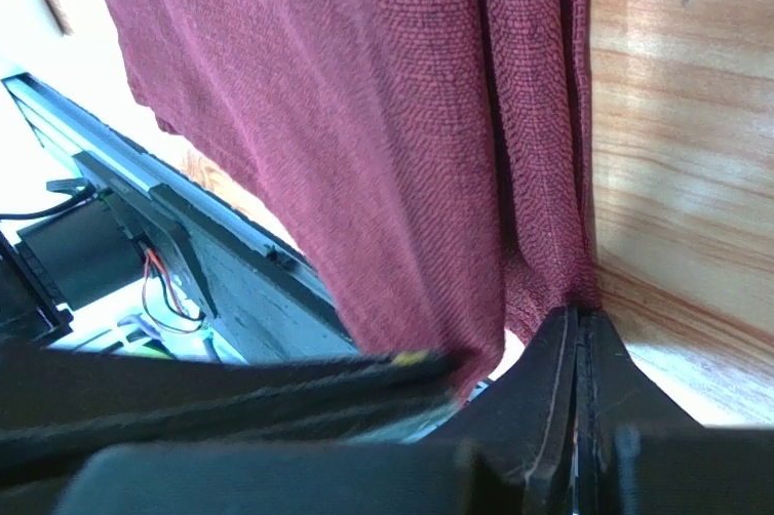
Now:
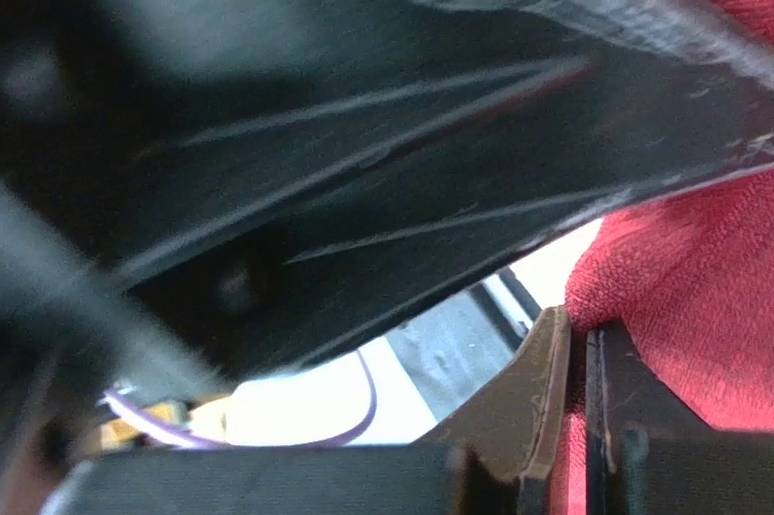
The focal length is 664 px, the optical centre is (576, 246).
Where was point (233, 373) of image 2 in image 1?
moved
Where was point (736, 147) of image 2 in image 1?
moved
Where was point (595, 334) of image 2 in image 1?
on the gripper
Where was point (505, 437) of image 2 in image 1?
on the gripper
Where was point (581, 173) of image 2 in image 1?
moved
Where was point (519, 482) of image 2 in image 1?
on the gripper
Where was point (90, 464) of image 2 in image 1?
on the gripper
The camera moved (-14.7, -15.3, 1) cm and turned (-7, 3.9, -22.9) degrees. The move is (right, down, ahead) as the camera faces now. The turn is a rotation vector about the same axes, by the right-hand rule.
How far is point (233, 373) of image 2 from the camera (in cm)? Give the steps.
In image 1: it moved, so can't triangulate
Depth by eye ≈ 7.4 cm
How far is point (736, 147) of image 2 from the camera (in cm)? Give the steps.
In image 1: it moved, so can't triangulate
Depth by eye ≈ 8.6 cm
